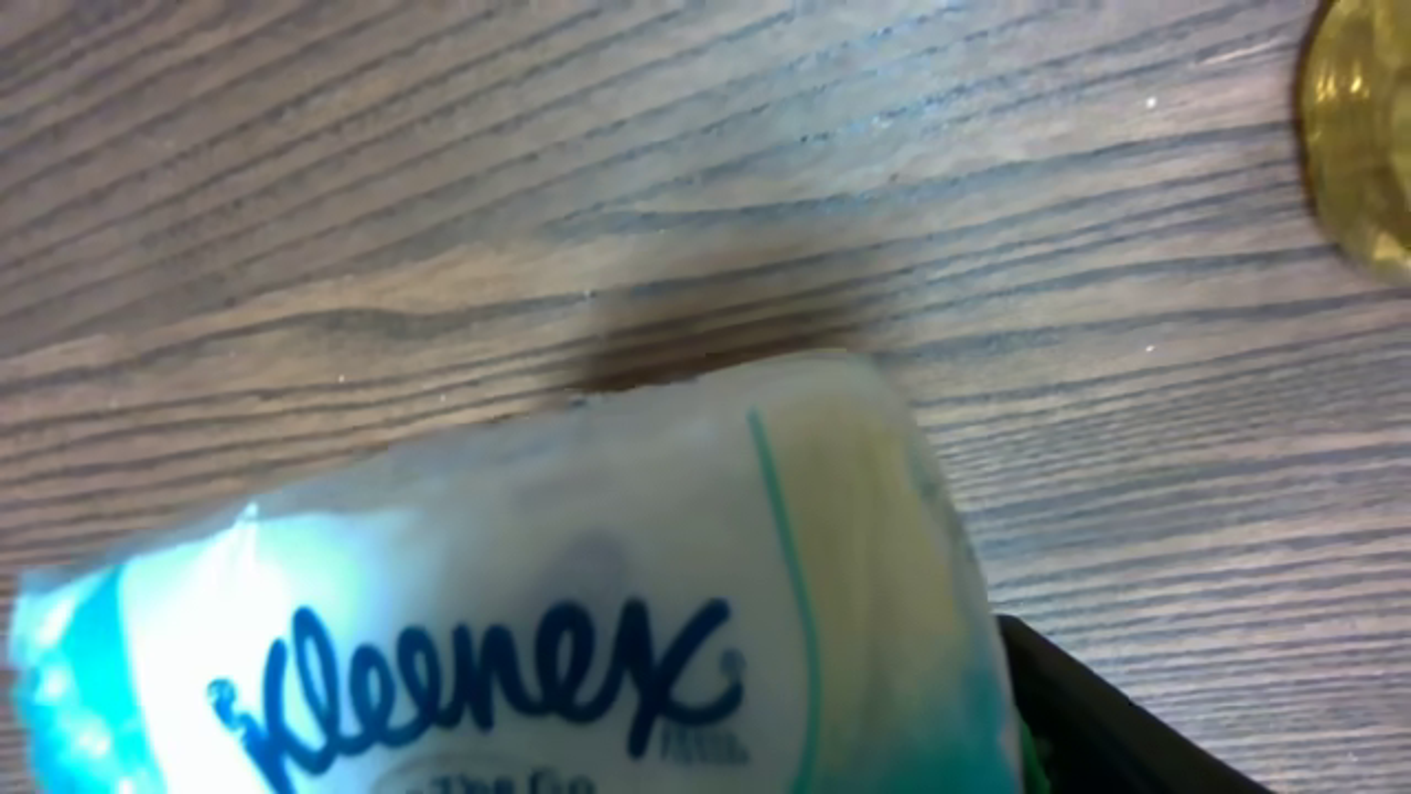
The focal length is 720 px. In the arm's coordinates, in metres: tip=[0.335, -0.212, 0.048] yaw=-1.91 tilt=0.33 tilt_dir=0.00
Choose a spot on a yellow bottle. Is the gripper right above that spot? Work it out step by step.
Yellow bottle: at (1359, 58)
Spot straight below the gripper: (733, 522)
Error right in the picture ≈ 0.100 m
Error up in the picture ≈ 0.085 m
Picture right, in the arm's axes = (cos(yaw), sin(yaw)) = (cos(-1.91), sin(-1.91)) = (-0.333, -0.943)
Picture up, in the arm's axes = (-sin(yaw), cos(yaw)) = (0.943, -0.333)
Move = error right × picture right + error up × picture up = 0.100 × (-0.333, -0.943) + 0.085 × (0.943, -0.333) = (0.047, -0.123) m
New position = tip + move = (0.335, -0.212) + (0.047, -0.123) = (0.382, -0.335) m
Distance to move = √(0.047² + (-0.123)²) = 0.132 m
Lined up (within 0.02 m)? 0.132 ≥ 0.02, so no
